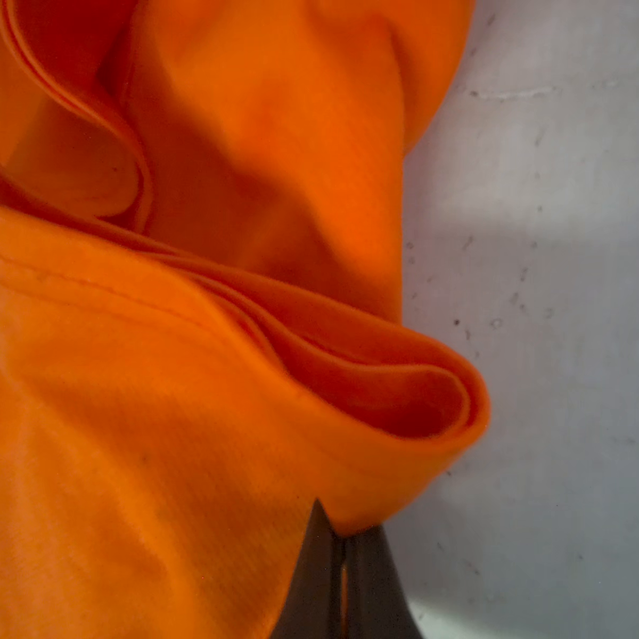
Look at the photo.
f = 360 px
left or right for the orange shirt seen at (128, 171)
left

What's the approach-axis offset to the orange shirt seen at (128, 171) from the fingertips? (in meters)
0.05 m

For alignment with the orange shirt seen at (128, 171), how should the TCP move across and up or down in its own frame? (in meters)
0.06 m to the left, 0.08 m up

